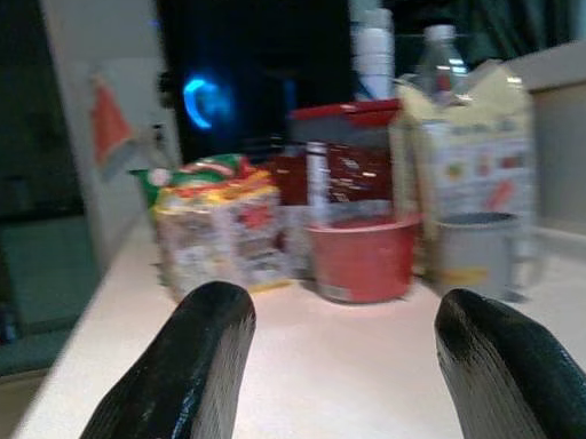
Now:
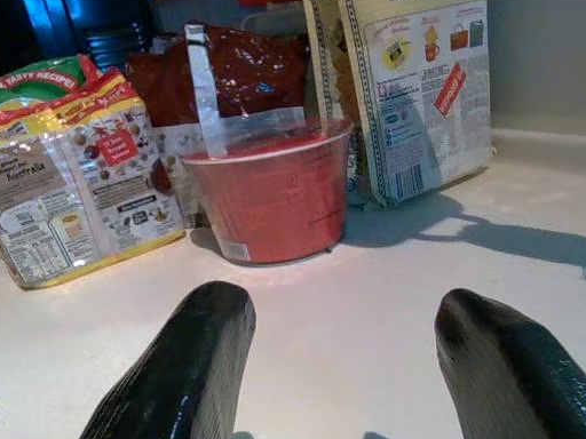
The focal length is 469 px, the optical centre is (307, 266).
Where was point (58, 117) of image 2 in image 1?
[221, 194]
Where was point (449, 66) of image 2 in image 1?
[496, 181]
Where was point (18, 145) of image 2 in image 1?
[196, 211]
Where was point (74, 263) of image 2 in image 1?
hidden
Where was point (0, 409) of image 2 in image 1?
hidden
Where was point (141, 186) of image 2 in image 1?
[265, 245]
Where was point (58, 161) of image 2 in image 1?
[218, 223]
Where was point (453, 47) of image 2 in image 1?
[500, 168]
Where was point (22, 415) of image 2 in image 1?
hidden
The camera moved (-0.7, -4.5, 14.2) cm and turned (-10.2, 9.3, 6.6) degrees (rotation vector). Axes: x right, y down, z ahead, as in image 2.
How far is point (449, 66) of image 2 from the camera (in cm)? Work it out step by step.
Match in image 1: (496, 181)
Lens distortion: small
With the camera's turn undone = (496, 181) rotated by (10.2, -9.3, -6.6) degrees = (404, 80)
Disparity in x = 404 - 449 = -45 px
Pixels from centre = 404 - 307 = 97 px
Depth = (focal length * move right - pixels from centre * move ahead) / disparity = (469 * (-0.7) - 97 * 14.2) / (-45) = (-328.3 - 1377.4) / (-45) = -1705.7 / (-45) = 37.9 cm
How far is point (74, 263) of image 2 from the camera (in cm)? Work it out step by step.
Match in image 1: hidden, so can't triangulate
Depth ~ 37.7 cm
